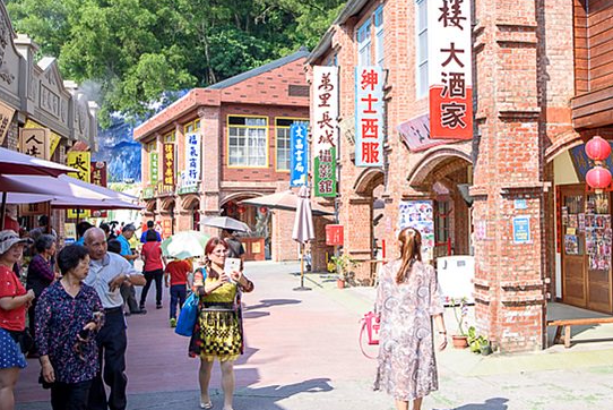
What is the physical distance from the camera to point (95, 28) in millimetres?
39298

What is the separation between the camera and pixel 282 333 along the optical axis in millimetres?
11851

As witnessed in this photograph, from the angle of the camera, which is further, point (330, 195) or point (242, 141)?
point (242, 141)

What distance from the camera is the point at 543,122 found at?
9692mm

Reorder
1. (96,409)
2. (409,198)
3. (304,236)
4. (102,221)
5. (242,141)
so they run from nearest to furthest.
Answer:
(96,409) → (409,198) → (304,236) → (242,141) → (102,221)

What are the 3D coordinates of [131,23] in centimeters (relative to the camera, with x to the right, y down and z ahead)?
(-930, -979, 3966)

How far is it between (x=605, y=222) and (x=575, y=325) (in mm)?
2703

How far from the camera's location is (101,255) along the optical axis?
22.5ft

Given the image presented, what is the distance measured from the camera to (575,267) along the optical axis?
43.9 feet

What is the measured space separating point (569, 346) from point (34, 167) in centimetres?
690

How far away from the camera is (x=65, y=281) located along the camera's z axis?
19.2 ft

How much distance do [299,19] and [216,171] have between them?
14248 mm

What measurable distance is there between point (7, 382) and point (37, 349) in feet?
2.58

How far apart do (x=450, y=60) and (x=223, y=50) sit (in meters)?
32.9

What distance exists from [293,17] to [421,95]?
1199 inches

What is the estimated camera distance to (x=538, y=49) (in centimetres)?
970

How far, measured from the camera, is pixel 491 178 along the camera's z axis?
30.9ft

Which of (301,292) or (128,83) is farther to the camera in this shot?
(128,83)

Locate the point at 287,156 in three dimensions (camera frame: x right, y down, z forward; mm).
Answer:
(-734, -2013, 30120)

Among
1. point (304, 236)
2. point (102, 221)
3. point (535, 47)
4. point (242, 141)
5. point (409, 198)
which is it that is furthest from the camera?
point (102, 221)

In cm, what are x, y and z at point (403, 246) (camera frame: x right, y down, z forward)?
(80, 34, 588)

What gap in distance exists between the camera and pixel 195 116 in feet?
99.9

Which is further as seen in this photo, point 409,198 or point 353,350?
point 409,198
